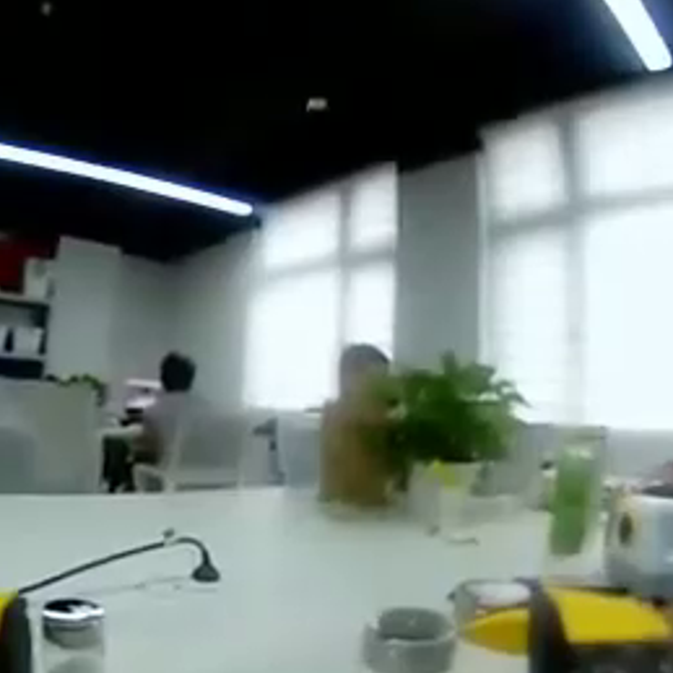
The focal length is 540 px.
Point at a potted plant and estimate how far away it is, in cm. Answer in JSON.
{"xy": [450, 427], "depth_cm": 113.9}
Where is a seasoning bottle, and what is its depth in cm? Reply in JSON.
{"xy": [74, 622], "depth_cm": 31.9}
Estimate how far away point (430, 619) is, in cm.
28.7
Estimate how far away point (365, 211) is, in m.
3.746
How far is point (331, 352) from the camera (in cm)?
387.2
